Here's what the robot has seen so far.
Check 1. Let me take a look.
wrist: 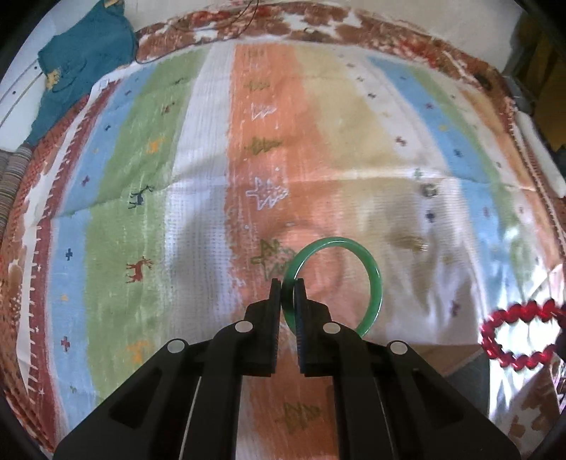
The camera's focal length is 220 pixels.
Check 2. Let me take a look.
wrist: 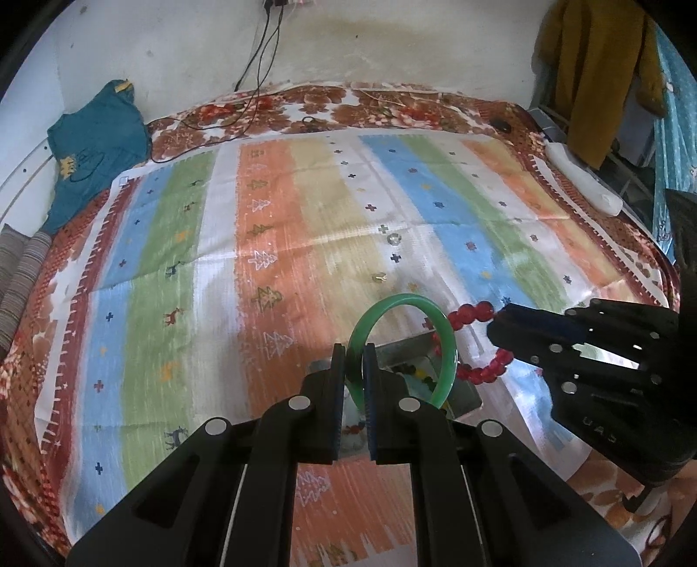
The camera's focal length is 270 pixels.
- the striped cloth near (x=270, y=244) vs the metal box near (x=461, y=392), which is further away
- the striped cloth
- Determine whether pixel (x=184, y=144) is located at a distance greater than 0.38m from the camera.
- yes
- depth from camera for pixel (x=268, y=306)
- approximately 0.327m
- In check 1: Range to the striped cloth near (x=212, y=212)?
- approximately 0.204m
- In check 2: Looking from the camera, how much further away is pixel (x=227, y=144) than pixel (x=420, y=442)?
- approximately 0.523m
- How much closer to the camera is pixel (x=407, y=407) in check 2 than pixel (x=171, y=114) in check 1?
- 0.178m
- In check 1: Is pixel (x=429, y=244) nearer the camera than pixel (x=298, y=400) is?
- no
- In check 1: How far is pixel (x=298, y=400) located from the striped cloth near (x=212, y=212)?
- approximately 0.192m
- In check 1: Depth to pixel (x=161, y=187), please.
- approximately 0.208m
